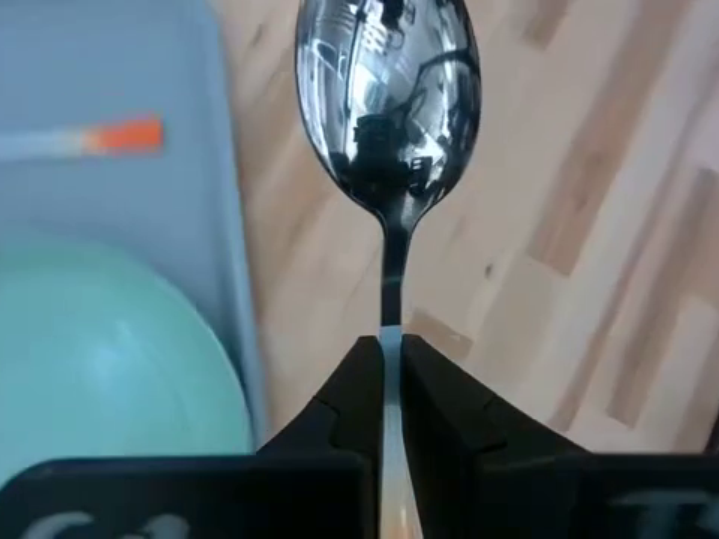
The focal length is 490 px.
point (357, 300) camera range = 13 inches
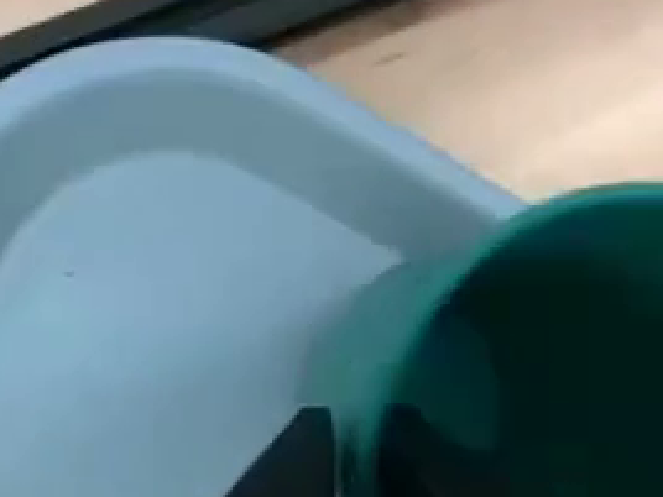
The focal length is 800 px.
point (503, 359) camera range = 7 inches
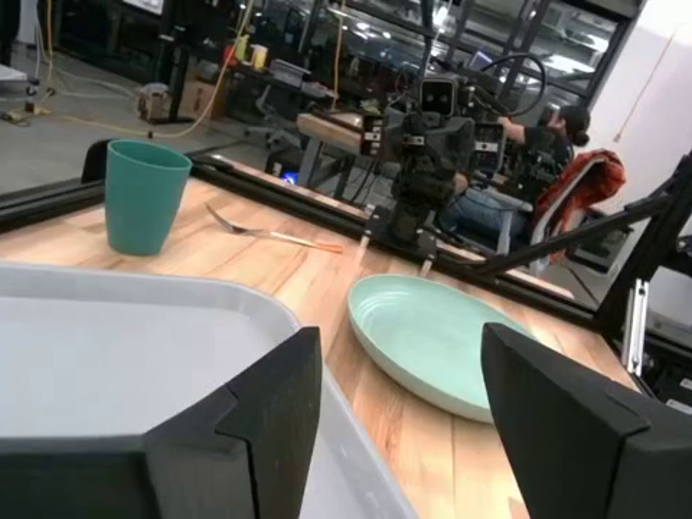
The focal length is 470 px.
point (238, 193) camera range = 31 inches
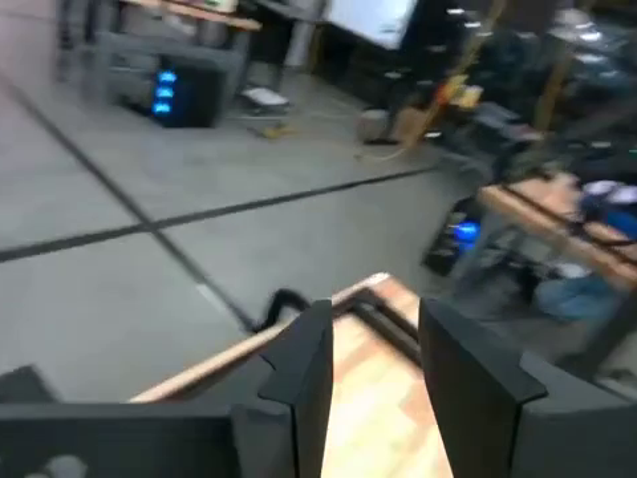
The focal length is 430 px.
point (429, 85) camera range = 192 inches
